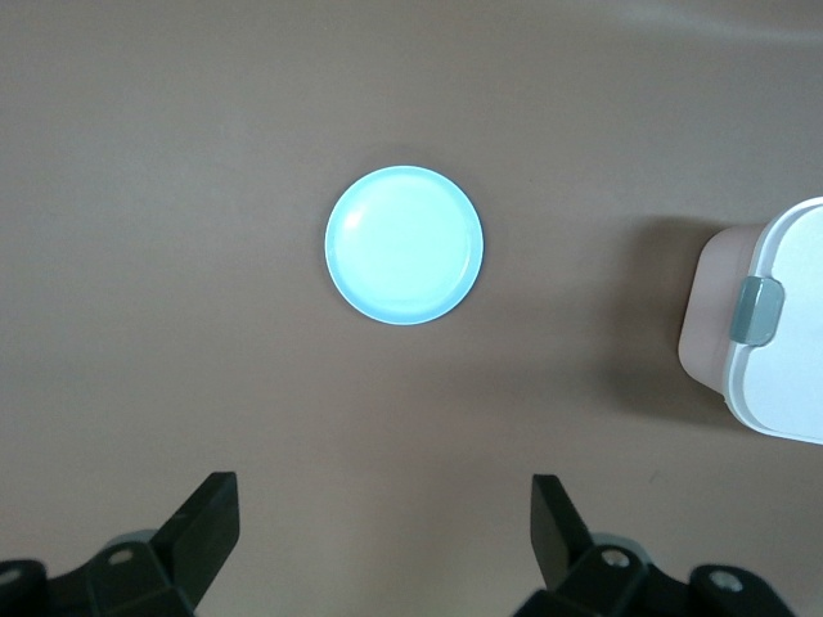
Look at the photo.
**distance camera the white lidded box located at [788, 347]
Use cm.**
Roughly 47.7 cm.

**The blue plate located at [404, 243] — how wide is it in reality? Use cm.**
Roughly 18.9 cm.

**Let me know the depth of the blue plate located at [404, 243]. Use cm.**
Roughly 59.9 cm.

